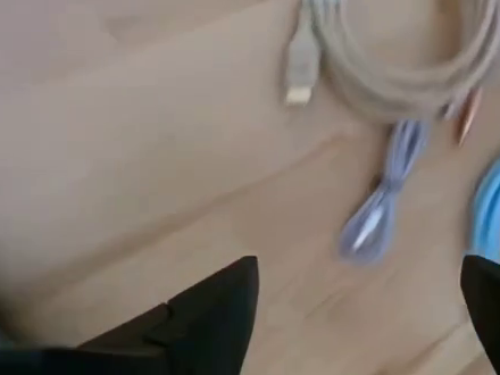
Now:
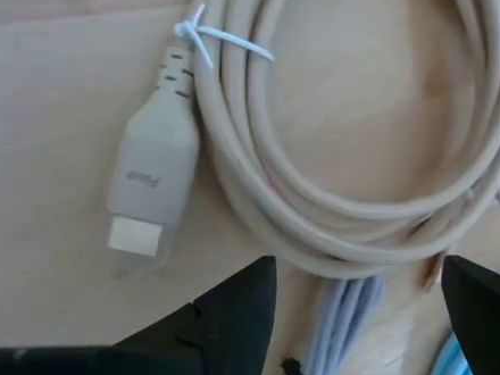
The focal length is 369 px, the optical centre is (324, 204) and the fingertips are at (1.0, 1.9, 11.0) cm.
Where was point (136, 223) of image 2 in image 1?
[299, 88]
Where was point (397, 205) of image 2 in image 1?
[425, 70]
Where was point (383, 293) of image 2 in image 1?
[428, 133]
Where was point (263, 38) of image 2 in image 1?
out of view
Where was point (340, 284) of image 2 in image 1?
[400, 123]
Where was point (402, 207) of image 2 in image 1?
[429, 71]
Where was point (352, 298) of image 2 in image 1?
[408, 129]
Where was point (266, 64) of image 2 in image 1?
[345, 8]
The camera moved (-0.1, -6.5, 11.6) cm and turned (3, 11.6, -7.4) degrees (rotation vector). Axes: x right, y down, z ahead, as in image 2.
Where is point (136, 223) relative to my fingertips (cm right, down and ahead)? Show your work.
Match in image 1: (299, 88)
Lens distortion: small
With the camera's turn undone = (299, 88) rotated by (-3, -11.6, 7.4) degrees = (237, 99)
Shift in y = 99 − 223 = -124 px
Pixels from centre = 99 − 204 = -105 px
Depth = (focal length × move down − pixels from centre × move ahead) ÷ shift = (369 × (-6.5) − (-105) × 11.6) ÷ (-124) = (-2398.5 − (-1218)) ÷ (-124) = -1180.5 ÷ (-124) = 9.5 cm
Right of the camera = (x − centre x) × depth ÷ focal length = (136 − 324) × 9.5 ÷ 369 = -4.8 cm
Down from the camera = (y − centre y) × depth ÷ focal length = (223 − 204) × 9.5 ÷ 369 = 0.5 cm
Offset = (right, down, depth) − fingertips = (-4.8, 0.5, 9.5) − (1.0, 1.9, 11.0) = (-5.8, -1.4, -1.5) cm
Would closing now pinch that exact spot? no
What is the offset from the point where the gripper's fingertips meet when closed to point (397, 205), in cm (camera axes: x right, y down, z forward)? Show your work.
Match in image 1: (425, 70)
Lens distortion: small
With the camera's turn undone = (425, 70) rotated by (-3, -11.6, 7.4) degrees = (361, 105)
Shift in y = 105 − 205 = -100 px
Pixels from centre = 105 − 204 = -99 px
Depth = (focal length × move down − pixels from centre × move ahead) ÷ shift = (369 × (-6.5) − (-99) × 11.6) ÷ (-100) = (-2398.5 − (-1148.4)) ÷ (-100) = -1250.1 ÷ (-100) = 12.5 cm
Right of the camera = (x − centre x) × depth ÷ focal length = (397 − 324) × 12.5 ÷ 369 = 2.5 cm
Down from the camera = (y − centre y) × depth ÷ focal length = (205 − 204) × 12.5 ÷ 369 = 0.0 cm
Offset = (right, down, depth) − fingertips = (2.5, 0.0, 12.5) − (1.0, 1.9, 11.0) = (1.5, -1.9, 1.5) cm
Would closing now pinch that exact spot? no
